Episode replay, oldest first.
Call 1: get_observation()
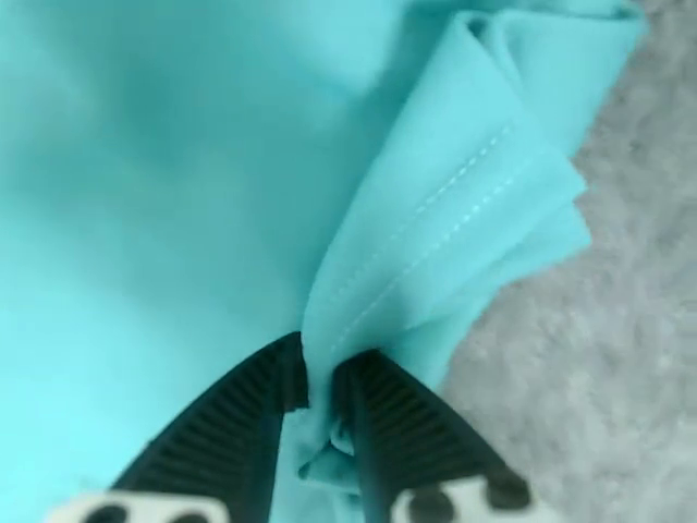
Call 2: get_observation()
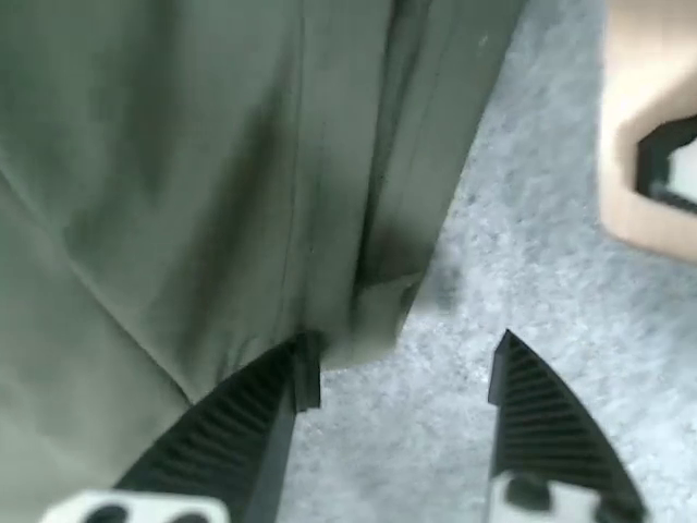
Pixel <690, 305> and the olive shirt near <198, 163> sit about 5.5 inches from each other.
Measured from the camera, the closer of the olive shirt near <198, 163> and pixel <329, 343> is the olive shirt near <198, 163>.
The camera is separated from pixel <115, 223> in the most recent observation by 4.4 inches.
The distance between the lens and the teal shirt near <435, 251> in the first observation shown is 4.2 inches.
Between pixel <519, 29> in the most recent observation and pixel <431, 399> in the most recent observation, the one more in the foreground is pixel <519, 29> in the most recent observation.
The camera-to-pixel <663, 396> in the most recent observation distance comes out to 6.1 inches.
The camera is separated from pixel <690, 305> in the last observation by 5.6 inches.
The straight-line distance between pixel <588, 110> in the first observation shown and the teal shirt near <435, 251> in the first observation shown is 1.8 inches.
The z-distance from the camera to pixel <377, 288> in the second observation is 5.0 inches.
